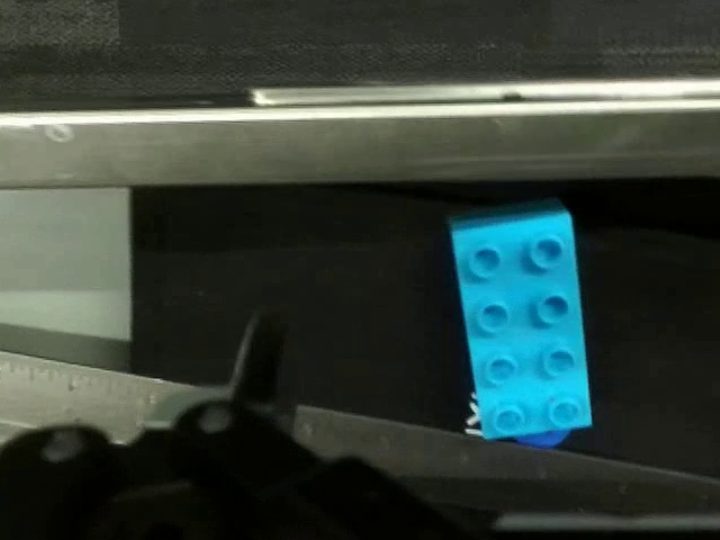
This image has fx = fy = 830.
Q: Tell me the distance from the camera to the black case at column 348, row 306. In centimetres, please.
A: 27 cm
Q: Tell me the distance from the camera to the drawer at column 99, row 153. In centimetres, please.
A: 20 cm
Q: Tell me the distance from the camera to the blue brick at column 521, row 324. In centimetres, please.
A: 25 cm
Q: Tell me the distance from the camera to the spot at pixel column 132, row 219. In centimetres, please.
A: 27 cm
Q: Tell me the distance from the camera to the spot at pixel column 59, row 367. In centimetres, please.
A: 28 cm
